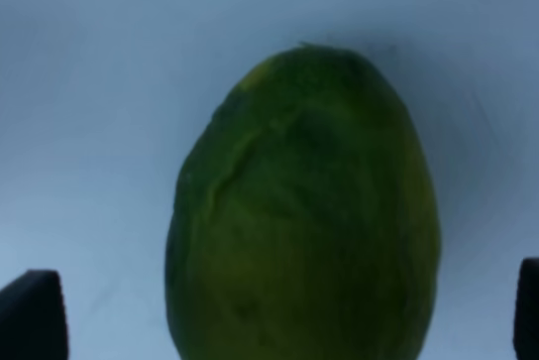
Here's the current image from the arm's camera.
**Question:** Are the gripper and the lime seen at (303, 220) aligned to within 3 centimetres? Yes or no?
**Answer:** Yes

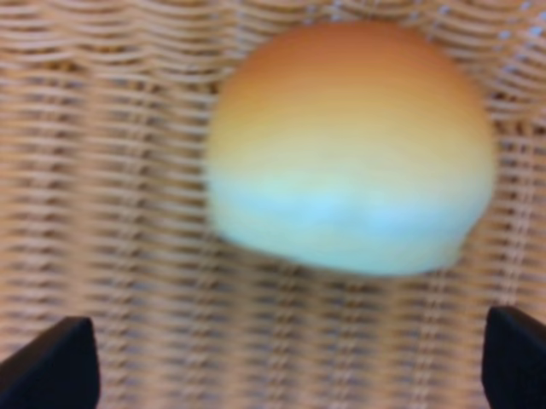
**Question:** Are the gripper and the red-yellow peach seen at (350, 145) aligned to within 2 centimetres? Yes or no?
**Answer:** No

